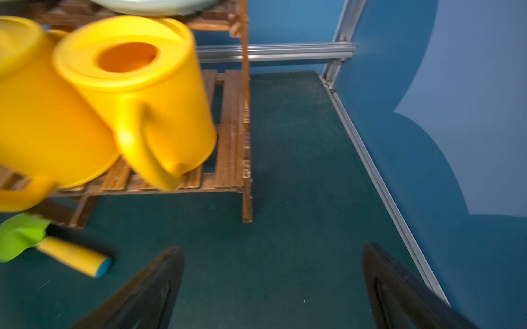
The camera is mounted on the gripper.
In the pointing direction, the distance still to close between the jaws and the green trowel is 4.6 inches.
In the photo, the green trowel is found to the left of the gripper.
